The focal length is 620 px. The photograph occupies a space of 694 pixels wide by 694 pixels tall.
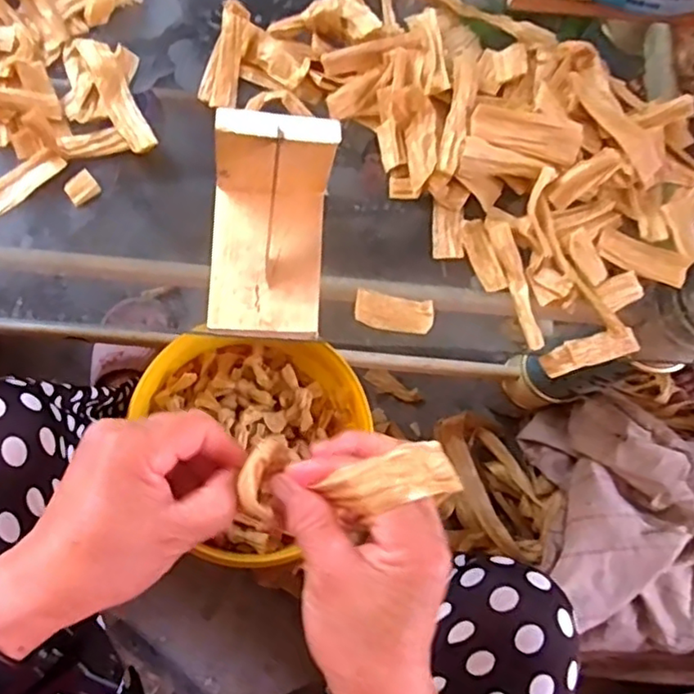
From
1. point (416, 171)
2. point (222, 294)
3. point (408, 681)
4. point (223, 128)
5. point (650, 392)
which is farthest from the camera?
point (650, 392)

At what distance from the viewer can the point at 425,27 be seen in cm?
51.0

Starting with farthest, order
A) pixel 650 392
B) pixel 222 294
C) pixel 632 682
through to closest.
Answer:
pixel 650 392
pixel 632 682
pixel 222 294

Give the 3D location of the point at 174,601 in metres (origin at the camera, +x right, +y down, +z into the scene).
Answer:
(-0.232, 0.343, 0.787)

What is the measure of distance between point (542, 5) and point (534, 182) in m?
0.16

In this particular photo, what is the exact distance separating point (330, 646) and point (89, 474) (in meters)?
0.13

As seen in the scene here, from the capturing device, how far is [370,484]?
283mm

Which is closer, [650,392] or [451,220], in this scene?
[451,220]

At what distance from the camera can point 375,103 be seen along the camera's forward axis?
0.49m

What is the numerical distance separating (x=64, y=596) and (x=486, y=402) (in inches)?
29.45

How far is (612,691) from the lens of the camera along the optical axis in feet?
2.71

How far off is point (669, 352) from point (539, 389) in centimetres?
21.9

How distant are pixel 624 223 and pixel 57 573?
0.45 meters

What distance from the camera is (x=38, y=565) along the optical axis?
24.8 cm

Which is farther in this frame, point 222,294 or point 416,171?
point 416,171

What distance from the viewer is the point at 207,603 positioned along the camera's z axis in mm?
810

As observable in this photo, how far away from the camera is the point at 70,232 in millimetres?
433

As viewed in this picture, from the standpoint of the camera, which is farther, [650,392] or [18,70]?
[650,392]

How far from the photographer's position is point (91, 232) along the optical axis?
0.44 metres

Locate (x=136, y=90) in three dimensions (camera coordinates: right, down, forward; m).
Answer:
(-0.164, -0.196, 0.469)

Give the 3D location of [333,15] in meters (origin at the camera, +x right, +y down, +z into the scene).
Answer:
(-0.015, -0.245, 0.489)

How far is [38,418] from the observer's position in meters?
0.40

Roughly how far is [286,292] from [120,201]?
0.468ft
